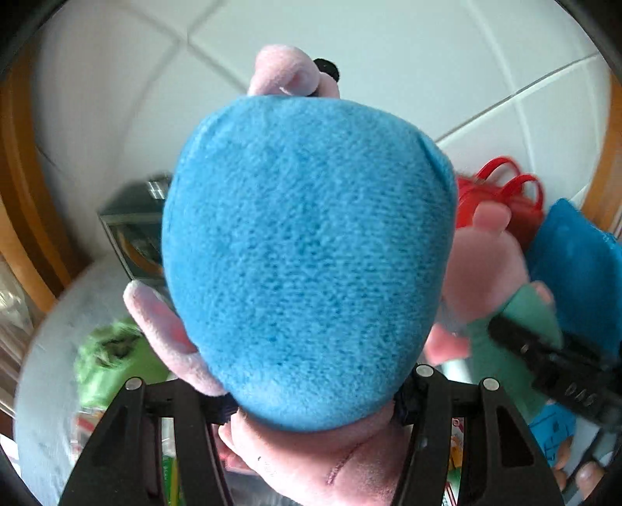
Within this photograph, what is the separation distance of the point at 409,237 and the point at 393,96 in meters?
0.41

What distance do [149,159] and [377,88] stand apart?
433 mm

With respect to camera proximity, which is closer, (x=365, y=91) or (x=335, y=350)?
(x=335, y=350)

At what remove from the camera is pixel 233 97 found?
0.30 meters

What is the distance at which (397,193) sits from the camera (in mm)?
50

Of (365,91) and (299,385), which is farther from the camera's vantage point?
(365,91)

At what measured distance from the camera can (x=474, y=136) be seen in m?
0.36

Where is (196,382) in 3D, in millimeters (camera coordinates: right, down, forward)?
(-36, 38, 63)

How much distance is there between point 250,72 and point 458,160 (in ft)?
1.42

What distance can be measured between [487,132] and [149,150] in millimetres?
686

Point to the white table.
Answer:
(42,373)

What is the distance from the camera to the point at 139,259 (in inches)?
13.85

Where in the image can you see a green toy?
(113,357)

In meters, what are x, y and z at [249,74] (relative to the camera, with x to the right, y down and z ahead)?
(-0.095, -0.297, 0.282)

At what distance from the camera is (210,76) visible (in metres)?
0.27

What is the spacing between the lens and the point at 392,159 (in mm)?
49

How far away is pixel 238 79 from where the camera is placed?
0.934ft

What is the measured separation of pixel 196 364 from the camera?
0.06 m

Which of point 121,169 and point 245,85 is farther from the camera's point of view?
point 121,169
